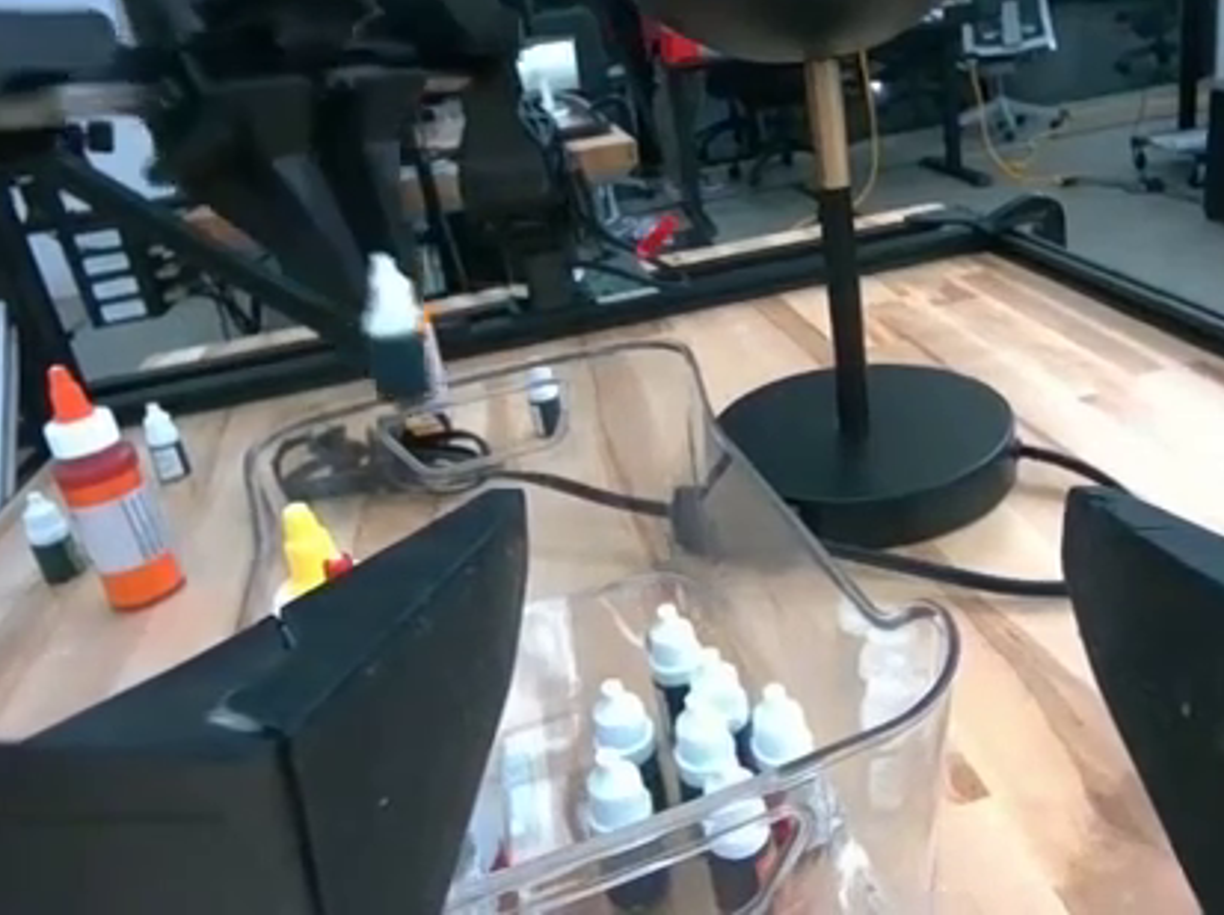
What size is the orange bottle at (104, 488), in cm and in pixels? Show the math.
Physical size ≈ 12.0 cm
Endpoints: (53, 367), (152, 602)
Size in pixels = sqrt((152 - 53)^2 + (602 - 367)^2) = 255 px
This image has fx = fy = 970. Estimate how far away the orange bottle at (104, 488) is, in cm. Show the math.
Depth = focal length * physical size / size in pixels = 970 * 12.0 / 255 = 45.6 cm
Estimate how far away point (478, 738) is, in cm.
8.9
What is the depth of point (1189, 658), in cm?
8.9
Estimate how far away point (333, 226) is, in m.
0.303
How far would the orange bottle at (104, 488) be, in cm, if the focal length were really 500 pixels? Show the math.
Depth = focal length * physical size / size in pixels = 500 * 12.0 / 255 = 23.5 cm
